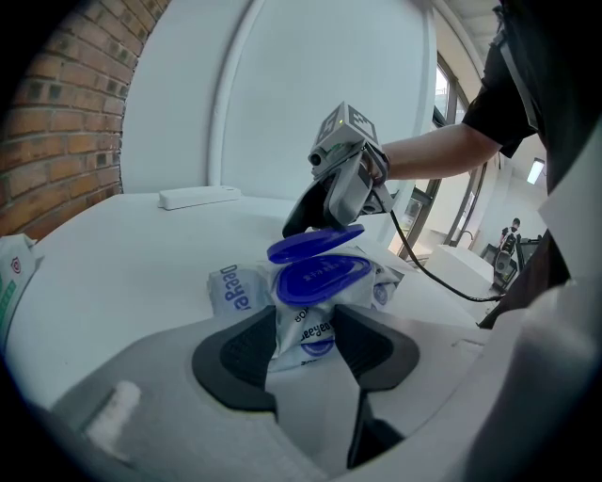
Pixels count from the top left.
Operator: Find any pack and give the pixel.
Robot: column 235, row 288
Operator: Depth to the spot at pixel column 183, row 265, please. Report lengths in mm. Use a full sentence.
Robot: The scene depth at the spot at pixel column 183, row 265 is 139 millimeters.
